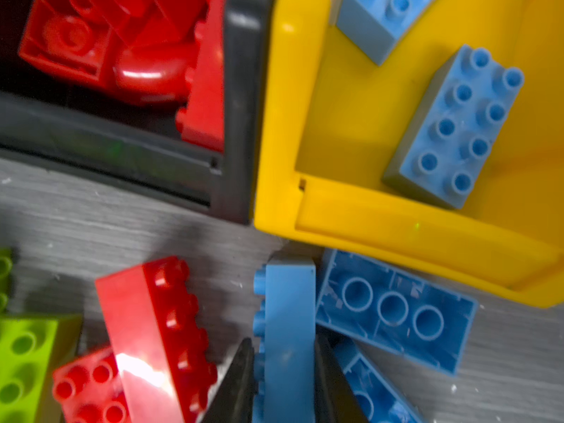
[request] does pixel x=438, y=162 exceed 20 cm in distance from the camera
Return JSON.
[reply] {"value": false}
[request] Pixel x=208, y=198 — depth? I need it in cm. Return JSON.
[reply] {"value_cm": 8.8}
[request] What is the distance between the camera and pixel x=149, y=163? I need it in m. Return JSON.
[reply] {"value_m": 0.083}
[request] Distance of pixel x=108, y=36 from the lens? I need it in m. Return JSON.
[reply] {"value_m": 0.100}
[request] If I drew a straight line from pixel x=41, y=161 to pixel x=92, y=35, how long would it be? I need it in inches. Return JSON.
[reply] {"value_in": 2.2}
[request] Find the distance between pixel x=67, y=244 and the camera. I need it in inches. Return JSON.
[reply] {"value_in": 4.8}
